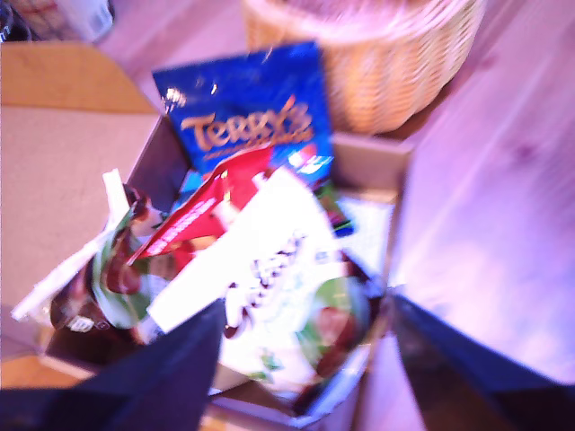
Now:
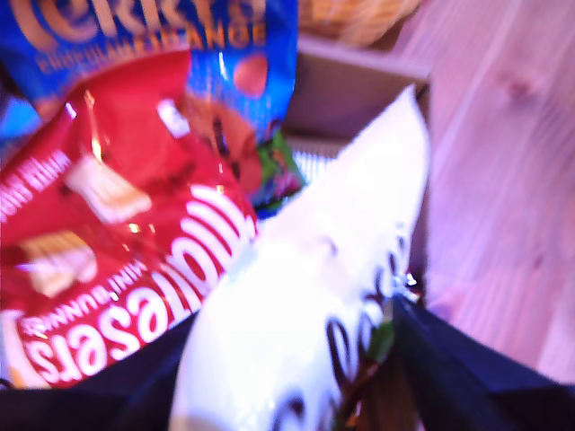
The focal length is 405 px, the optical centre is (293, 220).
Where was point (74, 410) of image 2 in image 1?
on the gripper
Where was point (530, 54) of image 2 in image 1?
[538, 124]
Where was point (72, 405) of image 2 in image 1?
on the gripper
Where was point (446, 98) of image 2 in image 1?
[460, 160]
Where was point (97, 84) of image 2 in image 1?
[228, 166]
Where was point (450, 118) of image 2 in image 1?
[462, 175]
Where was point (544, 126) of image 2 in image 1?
[543, 178]
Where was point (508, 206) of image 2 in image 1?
[504, 238]
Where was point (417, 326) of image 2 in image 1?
on the gripper
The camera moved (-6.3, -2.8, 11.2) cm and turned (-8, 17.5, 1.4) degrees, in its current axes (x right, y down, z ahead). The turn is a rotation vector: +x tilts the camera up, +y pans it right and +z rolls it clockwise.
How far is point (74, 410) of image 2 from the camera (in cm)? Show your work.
In image 1: it moves with the camera, so can't triangulate
Estimated depth ≈ 6.1 cm
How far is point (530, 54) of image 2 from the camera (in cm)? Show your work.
In image 1: (538, 124)
Lens distortion: small
Corrected for the turn = (538, 124) rotated by (8, -17.5, -1.4) degrees = (395, 73)
Disparity in x = 395 - 530 = -135 px
Pixels from centre = 395 - 293 = 102 px
Depth = (focal length * move right - pixels from centre * move ahead) / disparity = (405 * (-6.3) - 102 * 11.2) / (-135) = (-2551.5 - 1142.4) / (-135) = -3693.9 / (-135) = 27.4 cm
